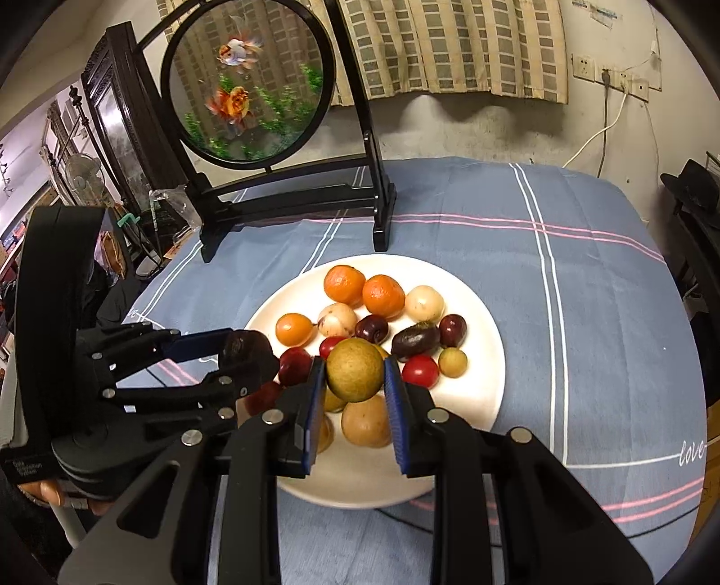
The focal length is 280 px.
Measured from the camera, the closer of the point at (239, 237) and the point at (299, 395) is the point at (299, 395).
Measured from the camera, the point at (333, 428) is nine inches away.
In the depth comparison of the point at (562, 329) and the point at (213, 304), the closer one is the point at (562, 329).
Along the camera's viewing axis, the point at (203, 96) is twelve inches out.
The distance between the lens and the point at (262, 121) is thirteen inches.
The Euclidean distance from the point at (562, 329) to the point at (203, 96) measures twenty-two inches.
